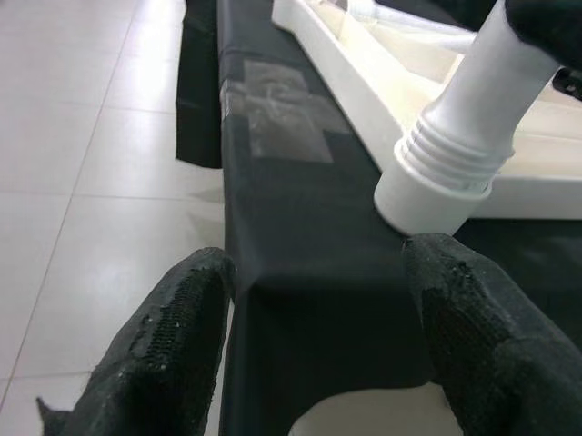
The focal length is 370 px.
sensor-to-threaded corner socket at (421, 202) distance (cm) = 19.8
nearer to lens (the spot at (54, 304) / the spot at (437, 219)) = spot at (437, 219)
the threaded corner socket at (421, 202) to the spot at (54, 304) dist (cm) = 87.0
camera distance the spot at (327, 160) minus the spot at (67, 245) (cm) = -62.1
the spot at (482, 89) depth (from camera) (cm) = 16.7
